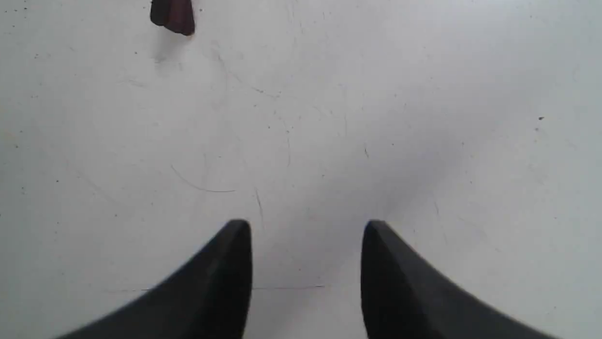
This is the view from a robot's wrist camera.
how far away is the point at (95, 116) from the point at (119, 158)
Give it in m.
It comes to 0.036 m.
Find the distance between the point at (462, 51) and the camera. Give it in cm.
About 23.9 cm from the camera.
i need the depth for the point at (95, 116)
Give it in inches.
Close to 12.3 in.
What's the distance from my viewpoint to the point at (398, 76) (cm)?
Around 25.0 cm.
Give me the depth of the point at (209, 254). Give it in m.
0.094 m, roughly.
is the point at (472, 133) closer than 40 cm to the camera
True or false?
true
